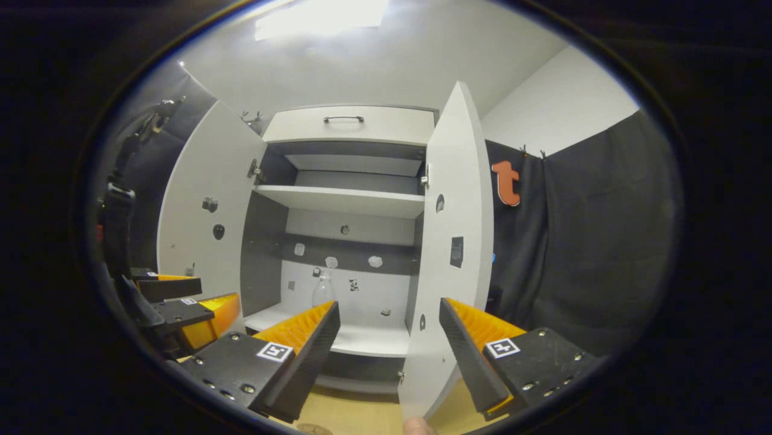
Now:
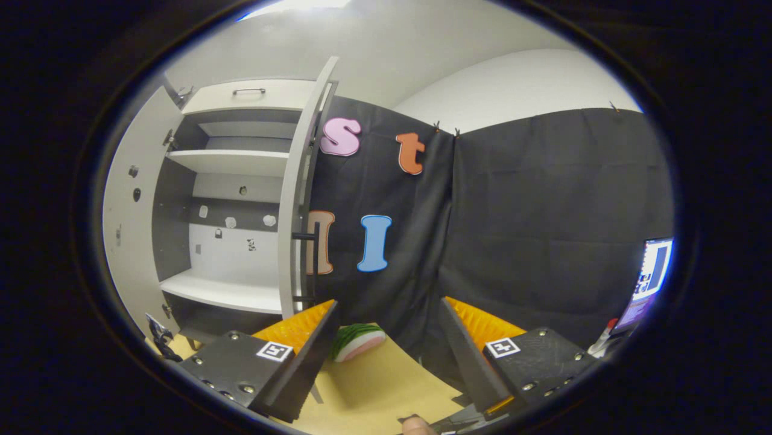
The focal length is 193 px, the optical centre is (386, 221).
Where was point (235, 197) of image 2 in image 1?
[336, 236]
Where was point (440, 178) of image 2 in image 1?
[537, 207]
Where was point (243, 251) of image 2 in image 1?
[344, 291]
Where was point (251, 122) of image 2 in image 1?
[350, 157]
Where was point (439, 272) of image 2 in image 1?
[534, 303]
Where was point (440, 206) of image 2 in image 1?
[539, 236]
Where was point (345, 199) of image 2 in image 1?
hidden
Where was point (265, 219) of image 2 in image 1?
[371, 260]
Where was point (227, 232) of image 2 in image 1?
[327, 272]
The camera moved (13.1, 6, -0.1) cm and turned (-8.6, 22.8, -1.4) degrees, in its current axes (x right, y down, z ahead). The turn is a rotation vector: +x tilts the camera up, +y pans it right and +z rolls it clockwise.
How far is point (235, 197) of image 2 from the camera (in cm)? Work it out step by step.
Match in image 1: (336, 236)
Lens distortion: too large to triangulate
Depth ≈ 56.0 cm
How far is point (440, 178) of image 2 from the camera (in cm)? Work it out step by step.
Match in image 1: (537, 207)
Lens distortion: too large to triangulate
Depth ≈ 104.4 cm
